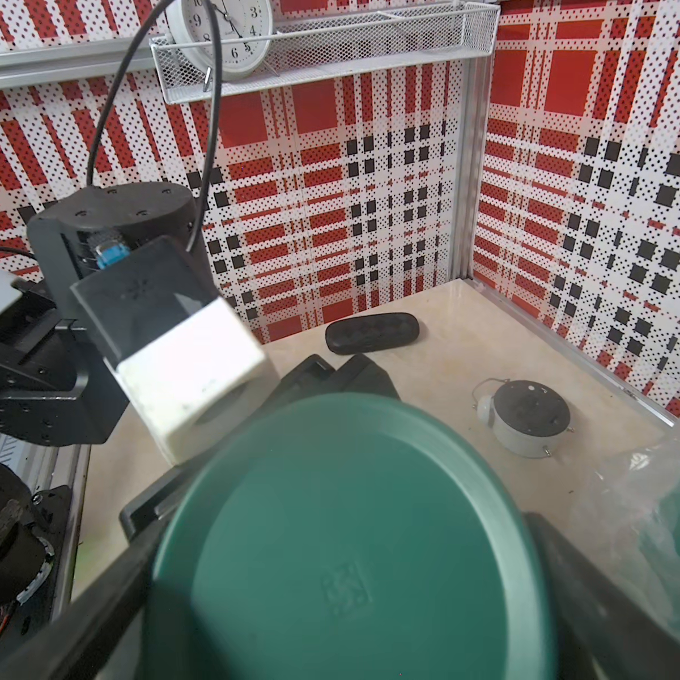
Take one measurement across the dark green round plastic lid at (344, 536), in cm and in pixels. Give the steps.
Actual size ≈ 7.6 cm
Endpoints: (165, 536), (528, 536)
Apparent size = 528 - 165 = 363 px
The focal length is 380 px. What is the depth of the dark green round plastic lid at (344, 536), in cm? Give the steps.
Distance = focal length · actual size / apparent size = 380 · 7.6 / 363 = 8.0 cm
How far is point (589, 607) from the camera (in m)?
0.074
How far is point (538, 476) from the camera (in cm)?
45.9
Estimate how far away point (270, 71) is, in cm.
48.6
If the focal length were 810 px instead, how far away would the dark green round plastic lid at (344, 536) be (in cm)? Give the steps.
Distance = focal length · actual size / apparent size = 810 · 7.6 / 363 = 17.0 cm
